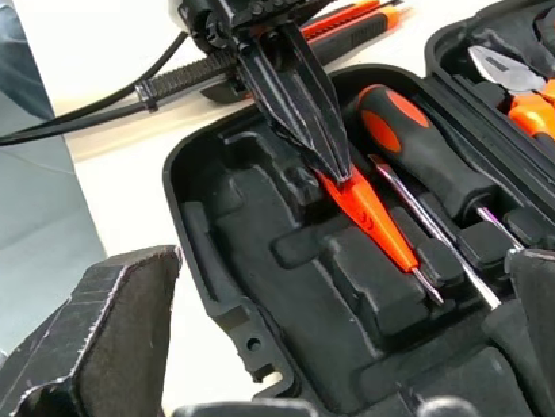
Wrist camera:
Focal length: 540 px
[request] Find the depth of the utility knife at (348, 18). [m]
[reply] Approximately 0.357m
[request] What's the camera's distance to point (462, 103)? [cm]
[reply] Approximately 26.3cm
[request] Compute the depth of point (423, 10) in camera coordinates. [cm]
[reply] Approximately 35.8cm
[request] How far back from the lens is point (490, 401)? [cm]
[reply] Approximately 17.0cm
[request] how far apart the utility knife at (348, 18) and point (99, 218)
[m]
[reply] Approximately 0.203m
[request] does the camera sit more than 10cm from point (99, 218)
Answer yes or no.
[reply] Yes
